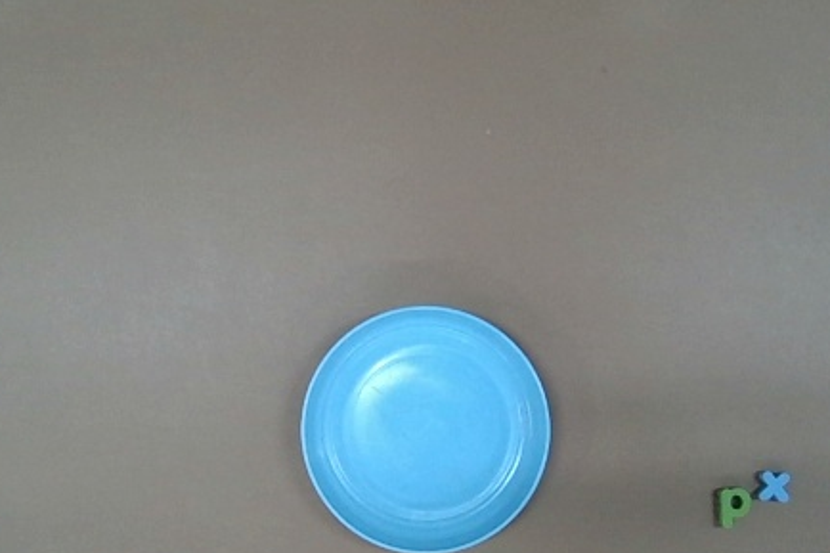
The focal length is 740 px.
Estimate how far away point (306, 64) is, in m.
0.625
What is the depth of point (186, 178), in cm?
62.5
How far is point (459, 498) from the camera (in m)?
0.612
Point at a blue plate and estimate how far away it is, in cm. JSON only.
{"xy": [427, 437], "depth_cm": 61.4}
